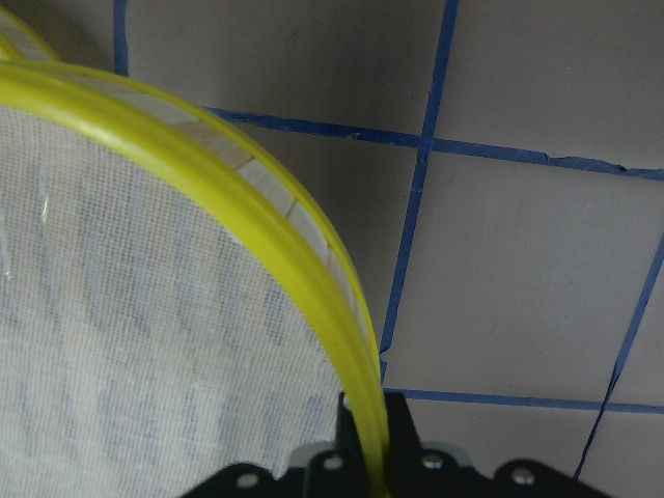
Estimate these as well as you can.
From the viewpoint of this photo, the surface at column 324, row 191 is 39.4 cm away.
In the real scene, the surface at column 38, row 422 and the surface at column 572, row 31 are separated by 42.4 cm, point to point.
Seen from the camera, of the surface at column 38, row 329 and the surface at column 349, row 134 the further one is the surface at column 349, row 134.
